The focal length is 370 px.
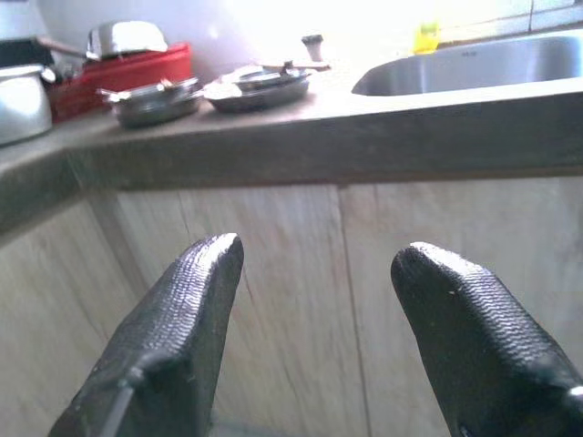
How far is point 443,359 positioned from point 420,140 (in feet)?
1.261

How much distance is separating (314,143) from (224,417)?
2.623ft

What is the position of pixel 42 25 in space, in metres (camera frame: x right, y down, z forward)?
(-0.740, -0.566, 1.080)

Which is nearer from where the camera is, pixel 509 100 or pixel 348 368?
pixel 509 100

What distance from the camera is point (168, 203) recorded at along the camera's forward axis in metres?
0.621

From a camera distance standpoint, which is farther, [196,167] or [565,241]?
[196,167]

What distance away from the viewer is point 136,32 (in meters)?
0.850

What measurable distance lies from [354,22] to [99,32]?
1.942 feet

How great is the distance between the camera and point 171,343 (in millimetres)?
59

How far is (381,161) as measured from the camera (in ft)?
1.485

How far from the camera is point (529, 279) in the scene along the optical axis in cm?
48.9

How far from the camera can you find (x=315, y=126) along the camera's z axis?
0.454 metres

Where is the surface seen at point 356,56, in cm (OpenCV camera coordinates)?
(14.3, -37.4, 85.7)

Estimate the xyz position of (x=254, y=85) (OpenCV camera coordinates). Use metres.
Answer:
(-0.058, -0.191, 0.532)

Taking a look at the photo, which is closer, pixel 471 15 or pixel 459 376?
pixel 459 376

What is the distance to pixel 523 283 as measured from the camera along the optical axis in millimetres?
495

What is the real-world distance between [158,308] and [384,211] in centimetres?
46.3

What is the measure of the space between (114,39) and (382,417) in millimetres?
1009

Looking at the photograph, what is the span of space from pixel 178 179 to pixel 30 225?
0.216m

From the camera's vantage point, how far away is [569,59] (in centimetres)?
70.6

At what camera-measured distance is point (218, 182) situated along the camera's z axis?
0.559m

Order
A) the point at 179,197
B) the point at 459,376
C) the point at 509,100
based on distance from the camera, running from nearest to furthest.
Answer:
the point at 459,376 → the point at 509,100 → the point at 179,197

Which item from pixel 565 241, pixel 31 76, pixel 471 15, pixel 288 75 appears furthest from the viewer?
pixel 471 15
